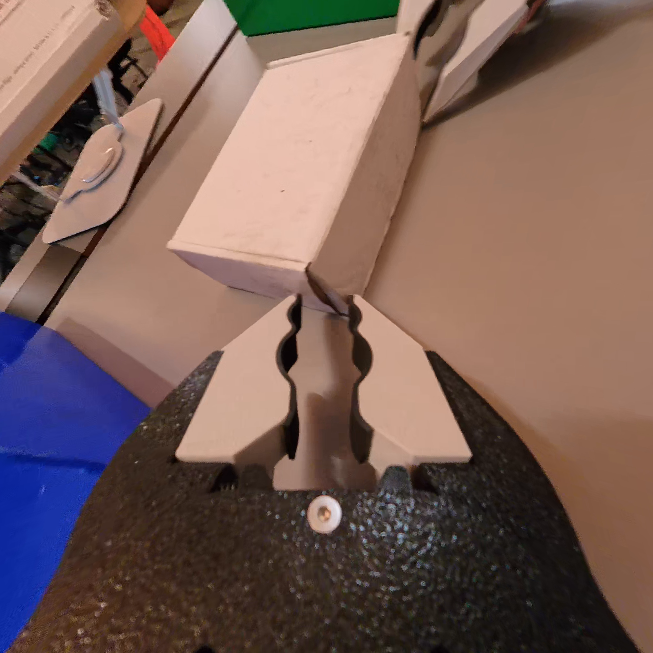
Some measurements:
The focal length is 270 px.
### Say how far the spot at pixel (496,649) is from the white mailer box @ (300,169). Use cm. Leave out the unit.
17

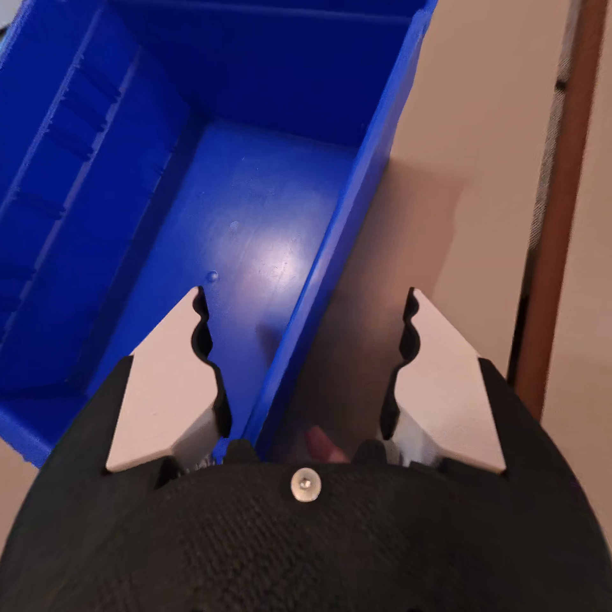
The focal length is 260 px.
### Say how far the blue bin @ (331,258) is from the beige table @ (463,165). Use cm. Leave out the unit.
15

